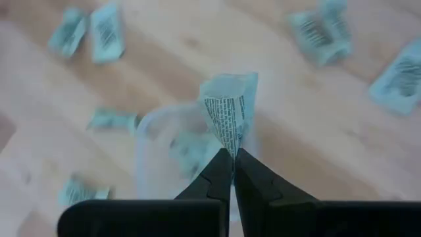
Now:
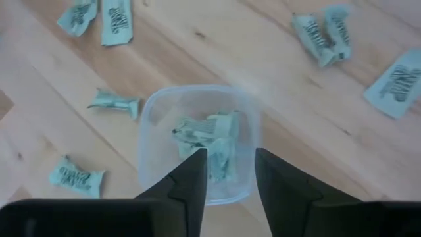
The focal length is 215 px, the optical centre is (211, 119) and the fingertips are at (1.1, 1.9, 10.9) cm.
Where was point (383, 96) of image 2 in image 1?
[388, 92]
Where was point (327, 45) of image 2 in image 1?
[325, 42]
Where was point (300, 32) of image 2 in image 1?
[295, 32]
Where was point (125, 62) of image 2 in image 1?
[119, 77]
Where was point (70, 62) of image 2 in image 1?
[66, 82]
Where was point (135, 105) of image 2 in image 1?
[132, 120]
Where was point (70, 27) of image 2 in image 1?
[62, 47]
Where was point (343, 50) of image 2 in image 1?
[343, 46]
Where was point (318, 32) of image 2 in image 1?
[314, 29]
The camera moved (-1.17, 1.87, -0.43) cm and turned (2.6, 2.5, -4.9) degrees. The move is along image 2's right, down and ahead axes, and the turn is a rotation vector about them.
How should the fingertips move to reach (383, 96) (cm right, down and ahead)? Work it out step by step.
Match in image 1: (388, 92)
Lens distortion: small
Corrected for the turn = (388, 92) rotated by (-2.6, -2.5, 4.9) degrees = (373, 117)
Disparity in y = 117 - 96 = 21 px
Pixels from centre = 117 - 119 = -2 px
Depth = (focal length * move down - pixels from centre * move ahead) / disparity = (215 * 1.87 - (-2) * (-0.43)) / 21 = (402.05 - 0.86) / 21 = 401.19 / 21 = 19.1 cm
Right of the camera ~ 15.5 cm
Down from the camera ~ -2.1 cm
From the fingertips = (right, down, depth) - fingertips = (15.5, -2.1, 19.1) - (1.1, 1.9, 10.9) = (14.4, -4.0, 8.2) cm
Between the fingers? no
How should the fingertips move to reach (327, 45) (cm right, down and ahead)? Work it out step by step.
Match in image 1: (325, 42)
Lens distortion: small
Corrected for the turn = (325, 42) rotated by (-2.6, -2.5, 4.9) degrees = (317, 64)
Disparity in y = 64 - 45 = 19 px
Pixels from centre = 64 - 119 = -55 px
Depth = (focal length * move down - pixels from centre * move ahead) / disparity = (215 * 1.87 - (-55) * (-0.43)) / 19 = (402.05 - 23.65) / 19 = 378.4 / 19 = 19.9 cm
Right of the camera ~ 10.9 cm
Down from the camera ~ -7.0 cm
From the fingertips = (right, down, depth) - fingertips = (10.9, -7.0, 19.9) - (1.1, 1.9, 10.9) = (9.8, -8.9, 9.0) cm
Between the fingers? no
